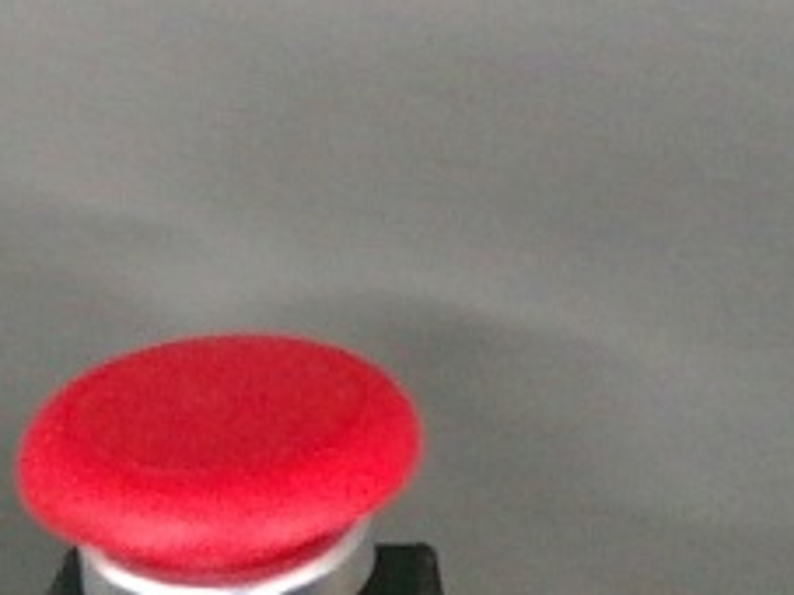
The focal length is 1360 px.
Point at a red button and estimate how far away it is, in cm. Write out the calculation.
Pixel: (208, 460)
Edge pixels: (19, 460), (417, 460)
Apparent size = 417 - 19 = 398 px
Actual size ≈ 3.8 cm
Distance from the camera = focal length · actual size / apparent size = 1360 · 3.8 / 398 = 13.0 cm
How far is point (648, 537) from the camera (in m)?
0.203
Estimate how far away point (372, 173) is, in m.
0.187
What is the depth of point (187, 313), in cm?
19.6
